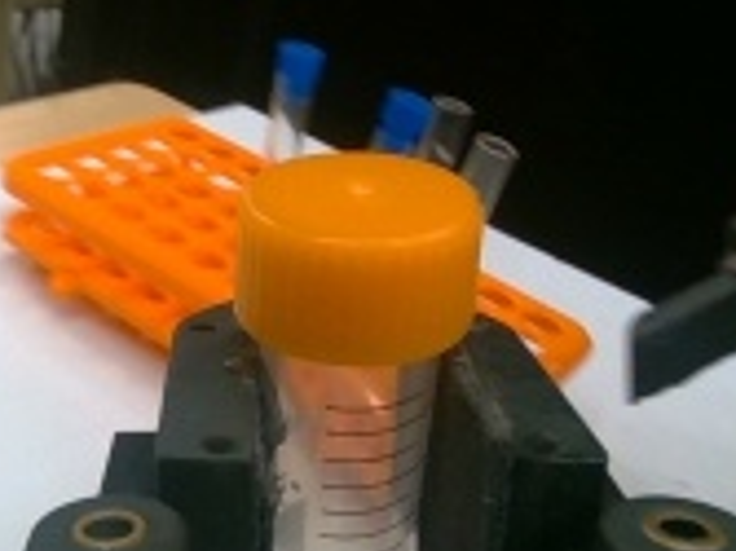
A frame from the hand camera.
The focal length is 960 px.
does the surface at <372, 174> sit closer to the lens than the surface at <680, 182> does yes
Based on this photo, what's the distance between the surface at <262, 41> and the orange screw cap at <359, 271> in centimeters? About 140.6 centimeters.
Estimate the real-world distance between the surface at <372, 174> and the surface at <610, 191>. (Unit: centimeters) That's roughly 110.7 centimeters.
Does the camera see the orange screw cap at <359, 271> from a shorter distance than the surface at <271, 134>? yes
